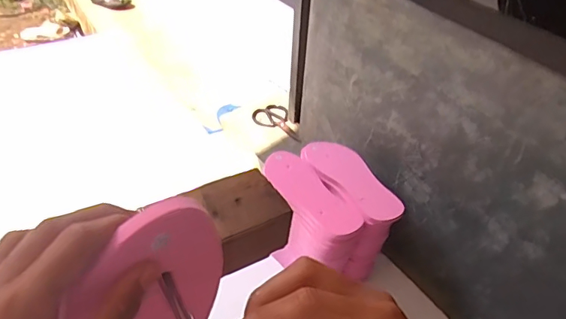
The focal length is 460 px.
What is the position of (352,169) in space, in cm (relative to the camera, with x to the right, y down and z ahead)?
(13.3, 1.9, 89.2)

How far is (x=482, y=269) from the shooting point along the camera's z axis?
78.0 centimetres

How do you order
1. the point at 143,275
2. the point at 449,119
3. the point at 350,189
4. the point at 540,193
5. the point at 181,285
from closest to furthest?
the point at 143,275, the point at 181,285, the point at 540,193, the point at 449,119, the point at 350,189

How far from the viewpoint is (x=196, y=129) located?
1.412 metres

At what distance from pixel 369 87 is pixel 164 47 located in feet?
4.407

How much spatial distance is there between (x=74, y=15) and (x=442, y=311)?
7.727 ft

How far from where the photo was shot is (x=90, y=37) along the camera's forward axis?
2.306 meters

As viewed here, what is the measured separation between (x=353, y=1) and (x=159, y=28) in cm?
144.9

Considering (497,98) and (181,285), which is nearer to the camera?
(181,285)

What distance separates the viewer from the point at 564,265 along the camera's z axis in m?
0.650

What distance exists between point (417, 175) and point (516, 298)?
256 millimetres

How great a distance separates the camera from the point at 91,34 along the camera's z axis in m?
2.322

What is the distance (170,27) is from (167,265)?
6.478 feet

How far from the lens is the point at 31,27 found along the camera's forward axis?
7.826 ft

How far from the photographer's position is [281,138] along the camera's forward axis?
1215mm

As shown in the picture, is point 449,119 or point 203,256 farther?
point 449,119

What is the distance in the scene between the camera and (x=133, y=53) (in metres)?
2.060

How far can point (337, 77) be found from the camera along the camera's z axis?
976 mm

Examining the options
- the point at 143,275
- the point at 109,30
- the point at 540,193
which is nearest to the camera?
the point at 143,275

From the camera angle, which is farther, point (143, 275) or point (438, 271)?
point (438, 271)

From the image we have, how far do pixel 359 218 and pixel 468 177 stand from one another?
0.625ft

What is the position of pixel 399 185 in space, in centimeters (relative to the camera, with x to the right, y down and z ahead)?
(22.9, 5.1, 91.4)

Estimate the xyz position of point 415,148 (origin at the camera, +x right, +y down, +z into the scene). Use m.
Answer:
(0.241, -0.020, 0.847)
